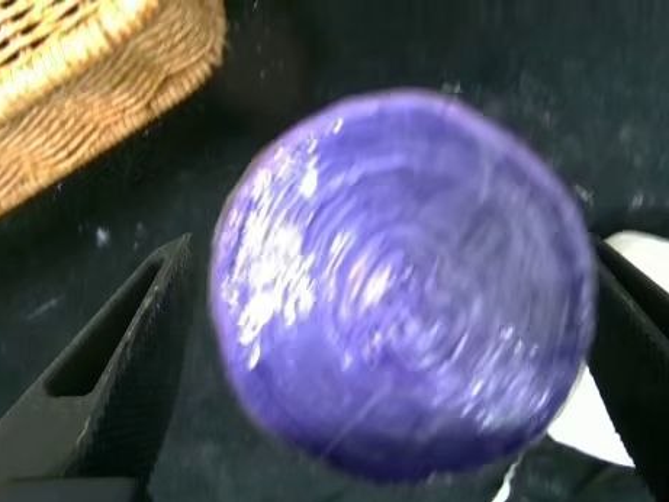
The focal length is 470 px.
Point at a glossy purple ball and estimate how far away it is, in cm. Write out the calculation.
Location: (404, 283)
Endpoints: (230, 200), (575, 376)
Apparent size = sqrt((575 - 230)**2 + (376 - 200)**2) = 387 px
Real size ~ 6.0 cm
Distance from the camera = focal length * real size / apparent size = 470 * 6.0 / 387 = 7.3 cm
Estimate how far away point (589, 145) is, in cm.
18.1
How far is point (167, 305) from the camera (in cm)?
9.6
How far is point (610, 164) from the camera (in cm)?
18.2
